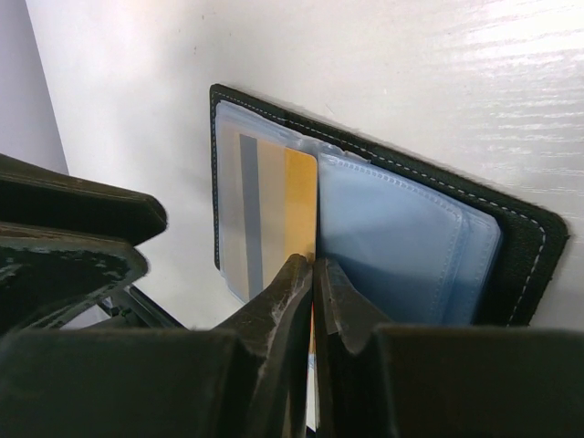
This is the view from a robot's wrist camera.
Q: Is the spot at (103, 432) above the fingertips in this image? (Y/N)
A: N.
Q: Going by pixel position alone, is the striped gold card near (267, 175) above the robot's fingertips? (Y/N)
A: Y.
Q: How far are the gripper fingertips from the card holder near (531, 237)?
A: 78 mm away.
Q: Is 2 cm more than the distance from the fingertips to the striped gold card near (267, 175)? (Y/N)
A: N
